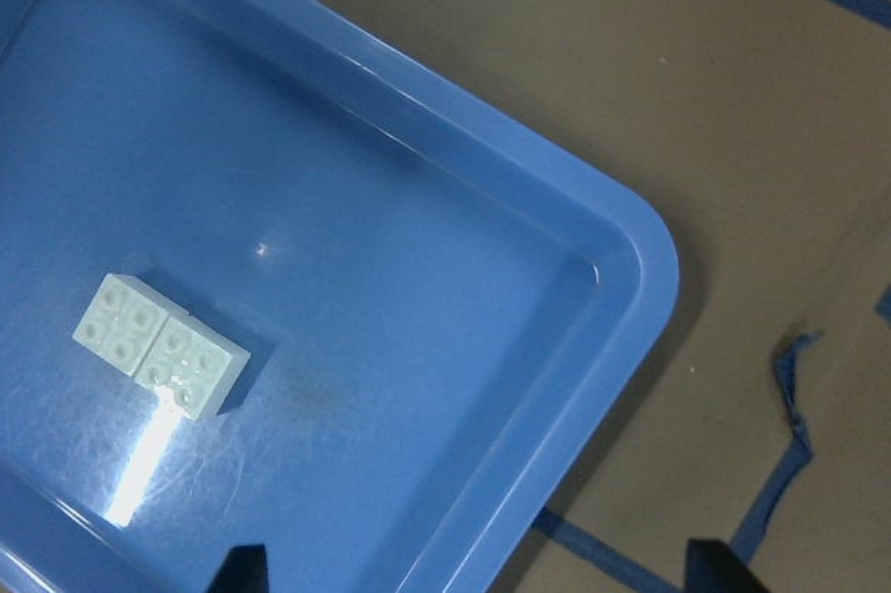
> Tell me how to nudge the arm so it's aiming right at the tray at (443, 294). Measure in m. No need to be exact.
left 0.00, then up 0.05
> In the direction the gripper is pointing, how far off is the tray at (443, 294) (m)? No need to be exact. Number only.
0.13
